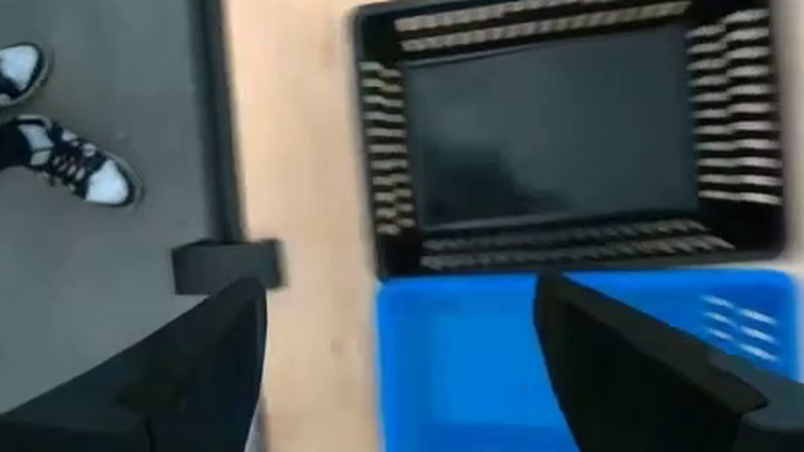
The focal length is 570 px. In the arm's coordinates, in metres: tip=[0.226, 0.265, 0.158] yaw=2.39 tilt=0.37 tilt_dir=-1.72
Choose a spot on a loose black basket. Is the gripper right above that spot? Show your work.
Loose black basket: at (569, 113)
Spot straight below the gripper: (456, 214)
Offset right in the image ≈ 0.051 m
Offset up in the image ≈ 0.048 m
Image right, in the arm's axes = (cos(yaw), sin(yaw)) = (cos(2.39), sin(2.39)) = (-0.731, 0.683)
Image up, in the arm's axes = (-sin(yaw), cos(yaw)) = (-0.683, -0.731)
Move = offset right * image right + offset up * image up = 0.051 * (-0.731, 0.683) + 0.048 * (-0.683, -0.731) = (-0.070, 0.000) m
Target = tip + move = (0.226, 0.265) + (-0.070, 0.000) = (0.156, 0.265) m
Distance to move = sqrt((-0.070)^2 + 0.000^2) = 0.070 m
Lined up (within 0.02 m)? 0.070 >= 0.02, so no
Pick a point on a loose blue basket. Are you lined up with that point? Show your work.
Loose blue basket: at (483, 369)
Spot straight below the gripper: (456, 214)
Offset right in the image ≈ 0.013 m
Offset up in the image ≈ -0.077 m
Image right, in the arm's axes = (cos(yaw), sin(yaw)) = (cos(2.39), sin(2.39)) = (-0.731, 0.683)
Image up, in the arm's axes = (-sin(yaw), cos(yaw)) = (-0.683, -0.731)
Move = offset right * image right + offset up * image up = 0.013 * (-0.731, 0.683) + (-0.077) * (-0.683, -0.731) = (0.043, 0.065) m
Target = tip + move = (0.226, 0.265) + (0.043, 0.065) = (0.269, 0.330) m
Distance to move = sqrt(0.043^2 + 0.065^2) = 0.078 m
Lined up (within 0.02 m)? 0.078 >= 0.02, so no
